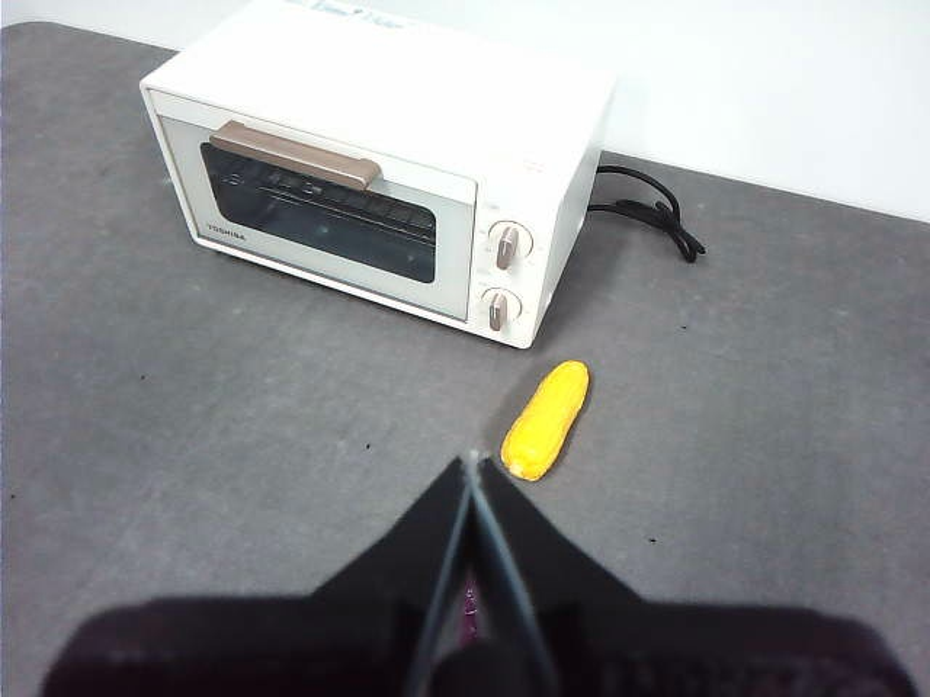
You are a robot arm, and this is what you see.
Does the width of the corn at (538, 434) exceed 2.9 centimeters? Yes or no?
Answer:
yes
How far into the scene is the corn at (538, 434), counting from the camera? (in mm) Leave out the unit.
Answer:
537
